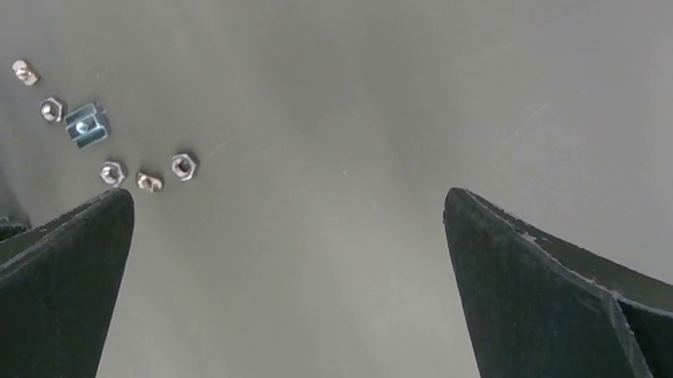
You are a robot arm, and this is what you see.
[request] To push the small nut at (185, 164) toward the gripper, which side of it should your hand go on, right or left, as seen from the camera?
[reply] left
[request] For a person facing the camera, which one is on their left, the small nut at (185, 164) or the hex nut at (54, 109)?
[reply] the small nut
